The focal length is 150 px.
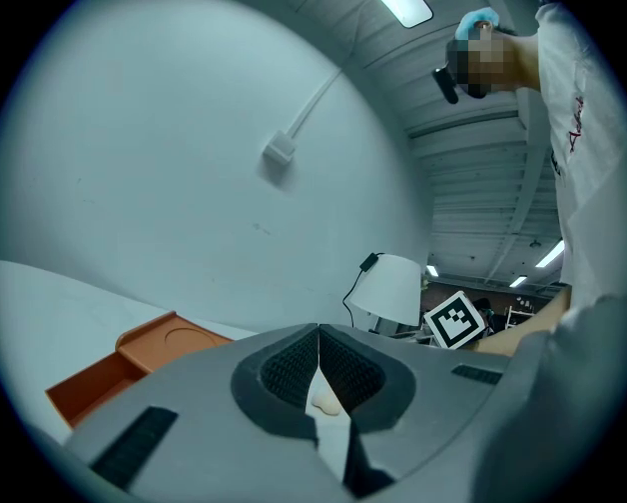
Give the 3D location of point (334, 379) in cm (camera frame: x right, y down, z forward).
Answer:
(1.4, 8.5, 8.3)

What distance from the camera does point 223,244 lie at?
389 millimetres

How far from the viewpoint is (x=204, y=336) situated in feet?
0.686

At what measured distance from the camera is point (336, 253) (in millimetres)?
657

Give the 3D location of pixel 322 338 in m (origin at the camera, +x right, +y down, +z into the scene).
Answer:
(0.006, 0.061, 0.097)

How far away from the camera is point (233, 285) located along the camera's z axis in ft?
1.351

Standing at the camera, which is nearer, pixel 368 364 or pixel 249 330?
pixel 368 364

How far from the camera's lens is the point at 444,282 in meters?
3.900

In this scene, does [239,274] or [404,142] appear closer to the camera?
[239,274]

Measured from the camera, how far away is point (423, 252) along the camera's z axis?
1.553 meters

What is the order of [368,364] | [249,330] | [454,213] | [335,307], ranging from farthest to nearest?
[454,213] → [335,307] → [249,330] → [368,364]

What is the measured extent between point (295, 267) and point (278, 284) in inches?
3.35

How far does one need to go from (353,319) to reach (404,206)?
3.205ft

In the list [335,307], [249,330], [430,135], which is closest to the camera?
[249,330]

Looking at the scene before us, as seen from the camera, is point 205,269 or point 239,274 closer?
point 205,269

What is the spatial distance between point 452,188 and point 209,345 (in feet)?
9.089

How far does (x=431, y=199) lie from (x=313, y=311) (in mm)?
2272

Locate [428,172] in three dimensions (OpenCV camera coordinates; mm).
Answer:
(1522, -1047, 1561)

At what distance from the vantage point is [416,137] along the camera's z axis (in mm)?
1150

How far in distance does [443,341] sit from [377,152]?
3.418ft

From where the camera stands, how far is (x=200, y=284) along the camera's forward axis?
35.7 cm

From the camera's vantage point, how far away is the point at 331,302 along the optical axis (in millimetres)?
664

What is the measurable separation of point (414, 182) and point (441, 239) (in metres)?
2.568
